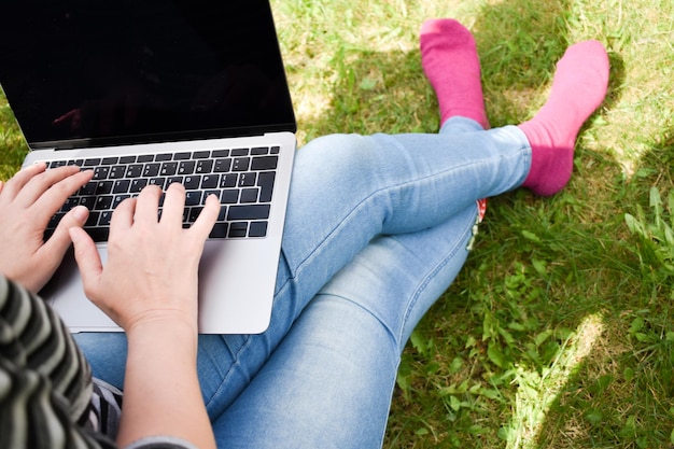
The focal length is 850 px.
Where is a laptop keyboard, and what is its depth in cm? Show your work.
Pixel: (198, 181)
Opposite edges: (50, 166), (271, 185)
Apparent size = sqrt((271 - 50)^2 + (185 - 166)^2) = 222 px
Physical size ≈ 25.0 cm
Depth = focal length * physical size / apparent size = 850 * 25.0 / 222 = 95.7 cm
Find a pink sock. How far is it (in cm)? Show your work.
Pixel: (565, 115)
Opposite edges: (535, 193), (594, 41)
Apparent size = sqrt((594 - 535)^2 + (193 - 41)^2) = 163 px
Physical size ≈ 23.9 cm
Depth = focal length * physical size / apparent size = 850 * 23.9 / 163 = 124.6 cm
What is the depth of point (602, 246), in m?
1.194
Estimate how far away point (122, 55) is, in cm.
96.0
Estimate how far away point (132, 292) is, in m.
0.796
